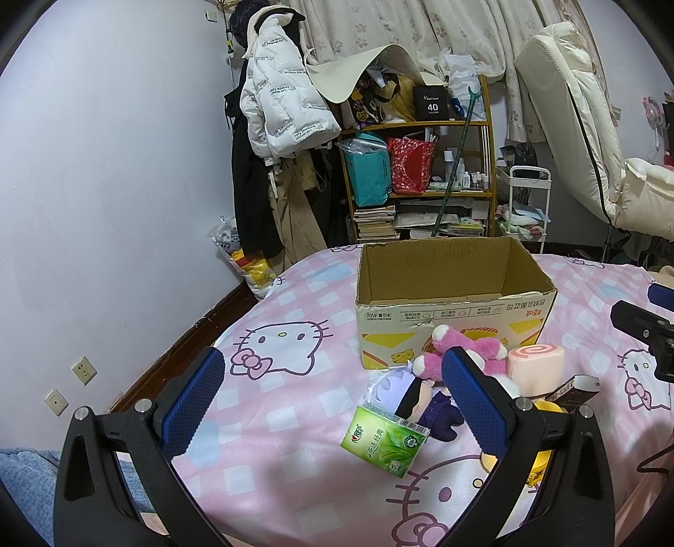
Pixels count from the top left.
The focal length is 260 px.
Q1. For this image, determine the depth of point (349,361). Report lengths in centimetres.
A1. Roughly 34.2 centimetres from the viewpoint.

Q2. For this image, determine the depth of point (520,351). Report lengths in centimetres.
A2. Roughly 23.8 centimetres from the viewpoint.

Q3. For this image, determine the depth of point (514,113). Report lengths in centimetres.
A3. Roughly 83.4 centimetres from the viewpoint.

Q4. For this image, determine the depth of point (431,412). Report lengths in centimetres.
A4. Roughly 22.7 centimetres from the viewpoint.

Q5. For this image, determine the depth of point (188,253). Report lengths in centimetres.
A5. Roughly 106.6 centimetres from the viewpoint.

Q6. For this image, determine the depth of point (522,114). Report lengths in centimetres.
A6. Roughly 81.3 centimetres from the viewpoint.

